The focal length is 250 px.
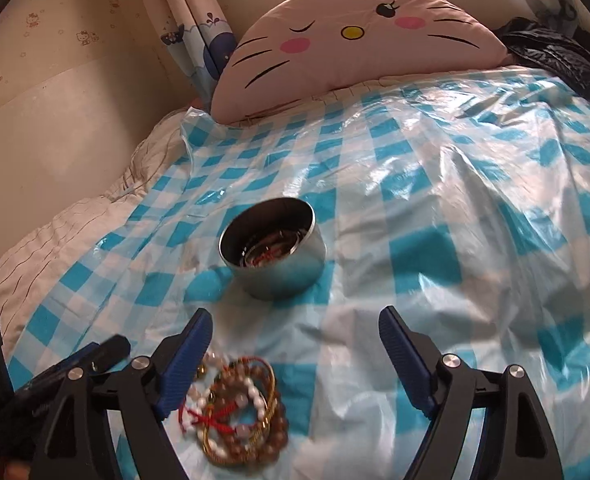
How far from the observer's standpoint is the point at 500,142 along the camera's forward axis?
256 mm

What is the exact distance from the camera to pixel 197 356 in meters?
0.094

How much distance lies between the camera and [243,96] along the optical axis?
760 millimetres

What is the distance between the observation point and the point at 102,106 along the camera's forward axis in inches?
26.39

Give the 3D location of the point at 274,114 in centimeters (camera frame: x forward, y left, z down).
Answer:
(80.0, 7.1, -44.0)

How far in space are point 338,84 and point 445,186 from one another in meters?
0.675

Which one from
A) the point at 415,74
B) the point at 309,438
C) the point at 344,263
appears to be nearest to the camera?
the point at 309,438

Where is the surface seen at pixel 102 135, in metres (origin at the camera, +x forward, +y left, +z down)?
(0.683, 0.731, -0.405)

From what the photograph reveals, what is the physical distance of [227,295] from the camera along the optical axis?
0.813 feet

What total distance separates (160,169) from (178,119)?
271mm

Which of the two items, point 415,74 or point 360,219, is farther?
point 415,74

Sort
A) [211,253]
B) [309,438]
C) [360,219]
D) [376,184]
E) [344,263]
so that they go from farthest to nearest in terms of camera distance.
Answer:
[211,253]
[376,184]
[360,219]
[344,263]
[309,438]

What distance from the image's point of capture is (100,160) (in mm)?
684

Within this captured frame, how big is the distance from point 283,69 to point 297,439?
0.896 m

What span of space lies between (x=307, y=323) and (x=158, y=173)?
648 millimetres

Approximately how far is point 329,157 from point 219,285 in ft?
0.885

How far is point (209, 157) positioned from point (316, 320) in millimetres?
636

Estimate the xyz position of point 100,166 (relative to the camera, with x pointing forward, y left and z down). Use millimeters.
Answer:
(681, 706, -271)

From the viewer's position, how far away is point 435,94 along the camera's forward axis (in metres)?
0.470

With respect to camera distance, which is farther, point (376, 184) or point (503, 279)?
point (376, 184)

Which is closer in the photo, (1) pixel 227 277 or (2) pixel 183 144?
(1) pixel 227 277

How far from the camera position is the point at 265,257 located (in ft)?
0.860

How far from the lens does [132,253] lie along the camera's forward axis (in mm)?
387
